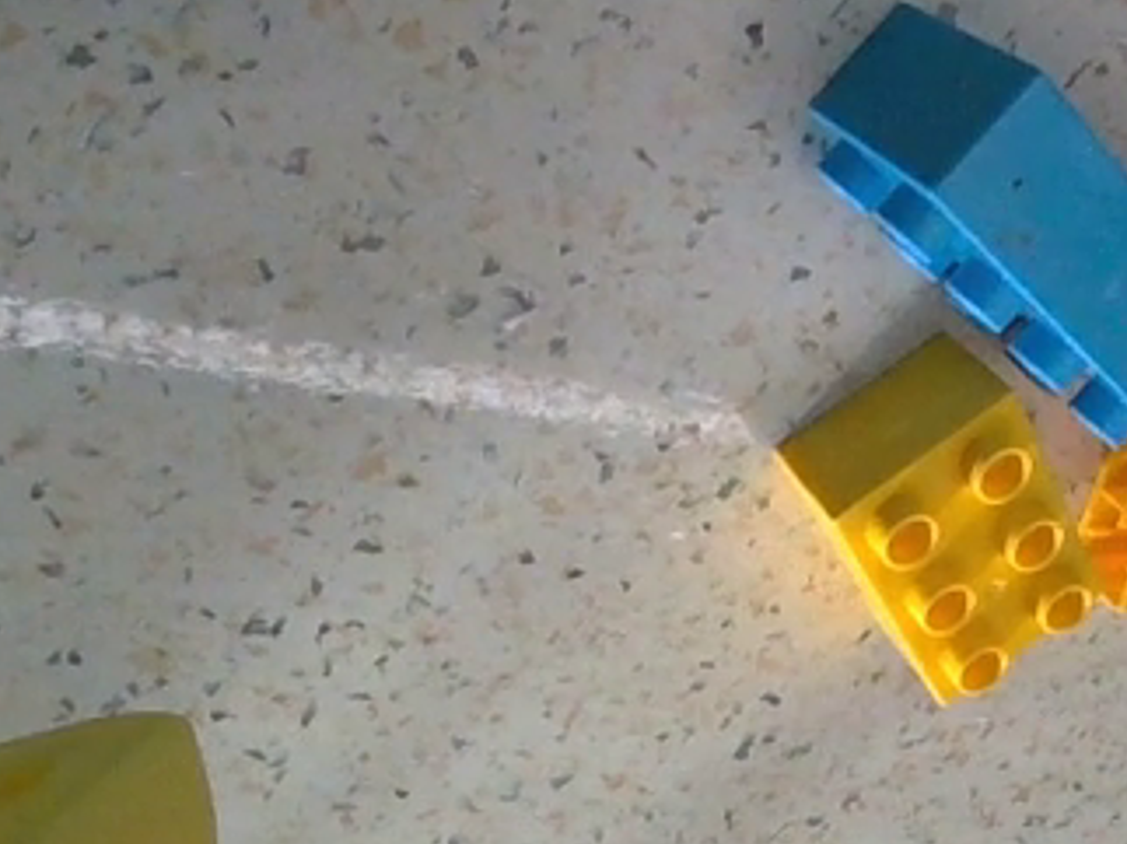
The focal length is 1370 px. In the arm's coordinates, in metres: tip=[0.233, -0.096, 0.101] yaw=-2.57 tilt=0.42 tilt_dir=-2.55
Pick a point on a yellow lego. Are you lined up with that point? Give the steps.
Yellow lego: at (950, 516)
Spot straight below the gripper: (419, 268)
Gap right in the picture ≈ 0.067 m
Gap up in the picture ≈ -0.043 m
Picture right, in the arm's axes = (cos(yaw), sin(yaw)) = (cos(-2.57), sin(-2.57)) = (-0.841, -0.541)
Picture up, in the arm's axes = (-sin(yaw), cos(yaw)) = (0.541, -0.841)
Move = gap right * picture right + gap up * picture up = 0.067 * (-0.841, -0.541) + (-0.043) * (0.541, -0.841) = (-0.080, 0.000) m
New position = tip + move = (0.233, -0.096) + (-0.080, 0.000) = (0.153, -0.096) m
Distance to move = sqrt((-0.080)^2 + 0.000^2) = 0.080 m
Lined up (within 0.02 m)? 0.080 >= 0.02, so no
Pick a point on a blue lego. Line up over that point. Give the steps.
Blue lego: at (1030, 215)
Spot straight below the gripper: (419, 268)
Gap right in the picture ≈ 0.066 m
Gap up in the picture ≈ 0.009 m
Picture right, in the arm's axes = (cos(yaw), sin(yaw)) = (cos(-2.57), sin(-2.57)) = (-0.841, -0.541)
Picture up, in the arm's axes = (-sin(yaw), cos(yaw)) = (0.541, -0.841)
Move = gap right * picture right + gap up * picture up = 0.066 * (-0.841, -0.541) + 0.009 * (0.541, -0.841) = (-0.051, -0.043) m
New position = tip + move = (0.233, -0.096) + (-0.051, -0.043) = (0.182, -0.139) m
Distance to move = sqrt((-0.051)^2 + (-0.043)^2) = 0.067 m
Lined up already (within 0.02 m)? 0.067 >= 0.02, so no
